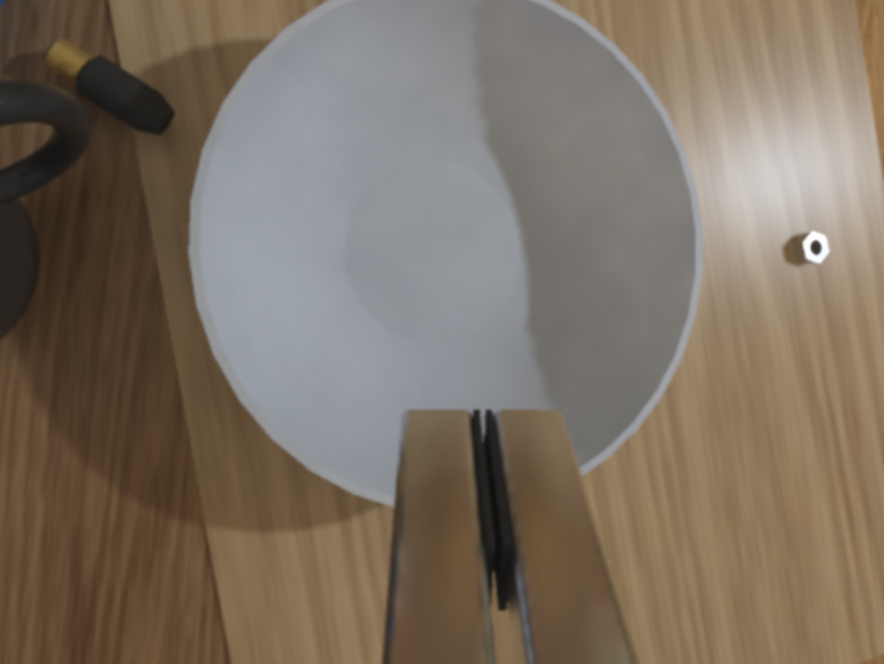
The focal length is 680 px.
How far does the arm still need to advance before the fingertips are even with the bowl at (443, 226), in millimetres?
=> 150
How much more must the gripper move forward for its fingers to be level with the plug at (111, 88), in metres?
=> 0.127
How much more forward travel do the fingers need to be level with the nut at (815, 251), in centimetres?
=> 19.6
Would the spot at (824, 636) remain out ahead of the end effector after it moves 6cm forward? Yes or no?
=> Yes.
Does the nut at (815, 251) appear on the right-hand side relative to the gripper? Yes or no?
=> Yes.
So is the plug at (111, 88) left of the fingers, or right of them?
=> left
